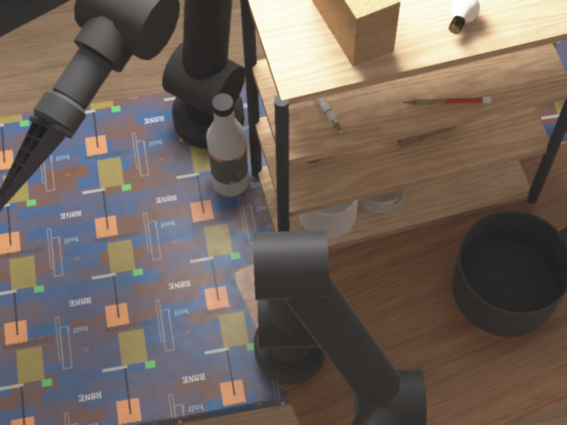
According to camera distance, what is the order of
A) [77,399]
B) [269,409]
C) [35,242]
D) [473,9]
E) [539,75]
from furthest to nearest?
[269,409] → [35,242] → [77,399] → [539,75] → [473,9]

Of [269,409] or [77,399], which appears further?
[269,409]

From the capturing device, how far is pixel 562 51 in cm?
190.3

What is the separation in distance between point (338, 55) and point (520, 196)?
540mm

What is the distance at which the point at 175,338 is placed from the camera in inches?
65.31

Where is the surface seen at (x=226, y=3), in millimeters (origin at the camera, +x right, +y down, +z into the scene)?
(-83, -302, 1582)

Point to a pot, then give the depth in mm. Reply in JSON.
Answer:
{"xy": [510, 273], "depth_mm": 1701}

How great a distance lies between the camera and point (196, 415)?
1.607m

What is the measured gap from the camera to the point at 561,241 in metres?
1.632

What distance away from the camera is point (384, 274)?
1.706 metres

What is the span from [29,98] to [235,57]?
1.721 ft

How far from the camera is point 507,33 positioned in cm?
135.9

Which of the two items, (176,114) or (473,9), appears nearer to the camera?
(473,9)

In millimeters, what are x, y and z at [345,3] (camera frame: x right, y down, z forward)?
(72, -243, 1266)

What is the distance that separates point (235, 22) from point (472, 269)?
1331 millimetres

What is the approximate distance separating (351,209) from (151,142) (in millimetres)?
376

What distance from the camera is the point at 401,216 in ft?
5.699

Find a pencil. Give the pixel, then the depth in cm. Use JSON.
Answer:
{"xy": [448, 101], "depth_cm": 147.9}

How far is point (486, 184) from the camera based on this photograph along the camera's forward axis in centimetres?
176.3
